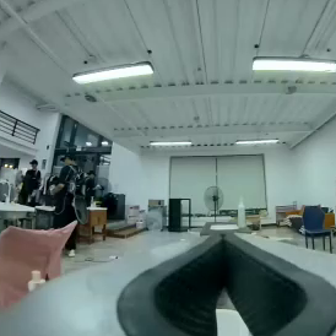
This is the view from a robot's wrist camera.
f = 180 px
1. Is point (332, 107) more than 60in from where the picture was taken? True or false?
true
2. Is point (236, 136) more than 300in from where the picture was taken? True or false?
false
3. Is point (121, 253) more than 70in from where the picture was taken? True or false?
true
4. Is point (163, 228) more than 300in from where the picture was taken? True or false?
false
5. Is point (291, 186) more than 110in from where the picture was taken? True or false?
true
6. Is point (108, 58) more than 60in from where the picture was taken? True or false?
true
